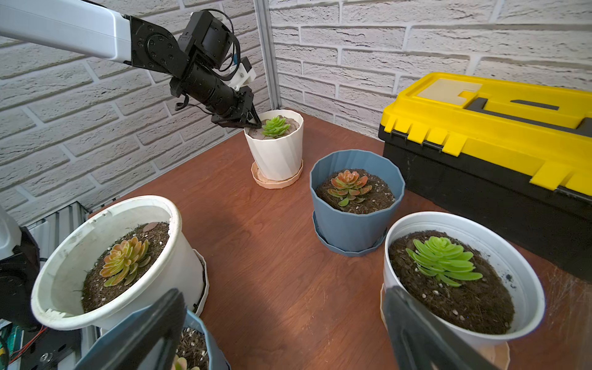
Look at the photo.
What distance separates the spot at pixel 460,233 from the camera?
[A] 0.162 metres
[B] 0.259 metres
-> B
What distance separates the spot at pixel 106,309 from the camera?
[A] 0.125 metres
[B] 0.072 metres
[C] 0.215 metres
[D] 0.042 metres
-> C
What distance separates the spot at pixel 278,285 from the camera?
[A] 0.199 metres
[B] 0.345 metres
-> B
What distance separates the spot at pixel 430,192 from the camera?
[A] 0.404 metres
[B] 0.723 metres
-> A
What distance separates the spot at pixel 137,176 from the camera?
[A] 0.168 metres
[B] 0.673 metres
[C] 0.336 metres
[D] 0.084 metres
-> B
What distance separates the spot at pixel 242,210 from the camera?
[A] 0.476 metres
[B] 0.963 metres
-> A
